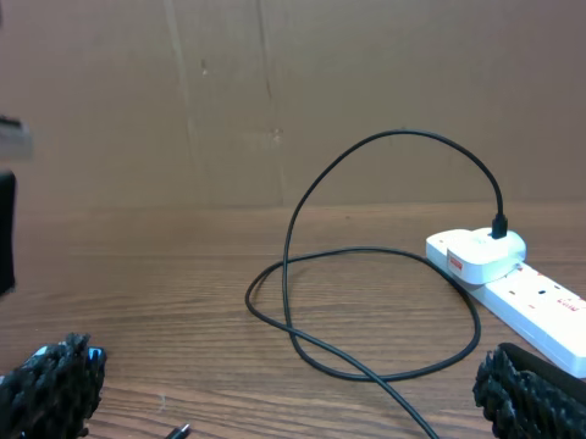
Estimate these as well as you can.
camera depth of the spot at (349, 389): 313 mm
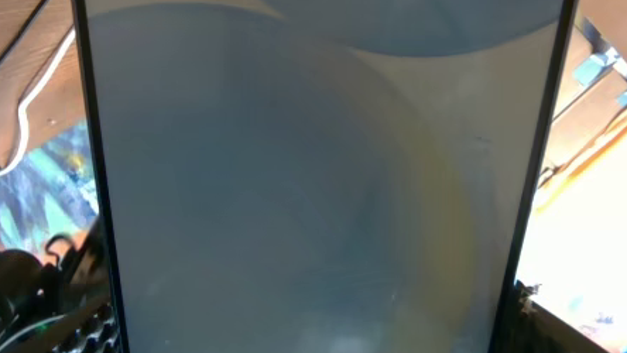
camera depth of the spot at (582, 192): 1047 mm
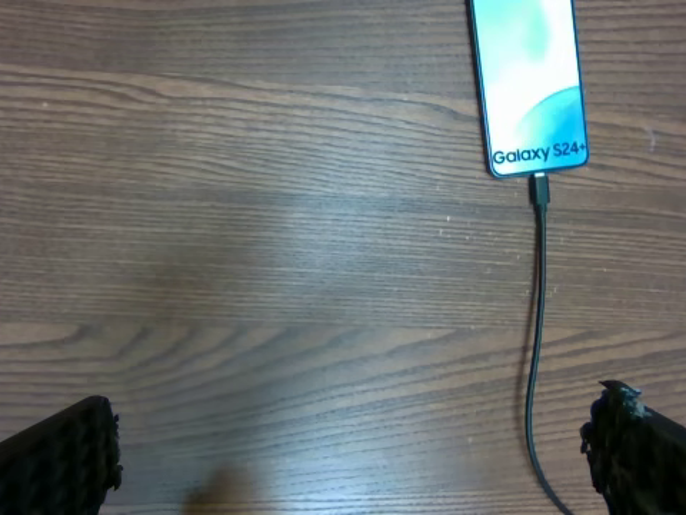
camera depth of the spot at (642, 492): 82 mm
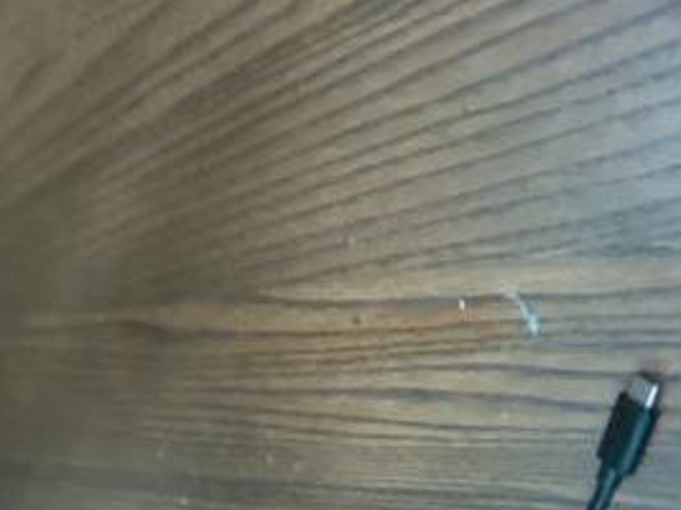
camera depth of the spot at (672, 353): 239 mm
